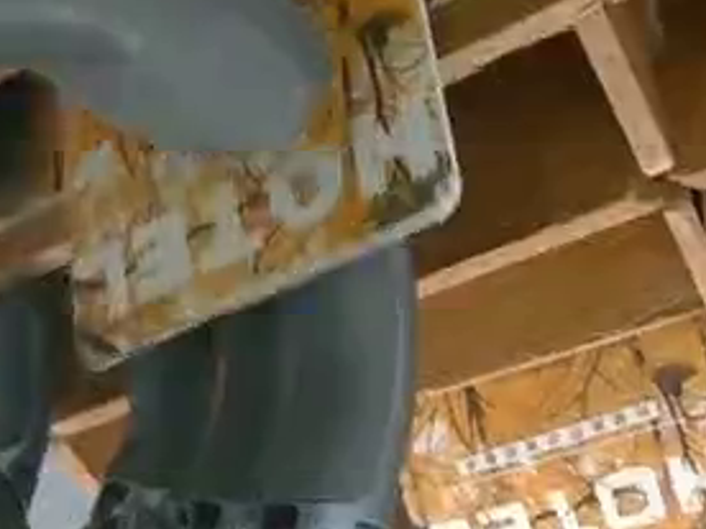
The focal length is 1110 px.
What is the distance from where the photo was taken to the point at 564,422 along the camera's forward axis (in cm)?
17.3

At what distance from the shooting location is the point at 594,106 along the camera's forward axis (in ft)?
0.52

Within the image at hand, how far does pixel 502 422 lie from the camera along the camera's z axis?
0.18 m

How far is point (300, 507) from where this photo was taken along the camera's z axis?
127 millimetres

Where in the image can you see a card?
[274, 195]

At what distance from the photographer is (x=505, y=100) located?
0.550 feet

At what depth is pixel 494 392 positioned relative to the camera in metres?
0.18

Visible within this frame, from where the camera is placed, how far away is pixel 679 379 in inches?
6.54
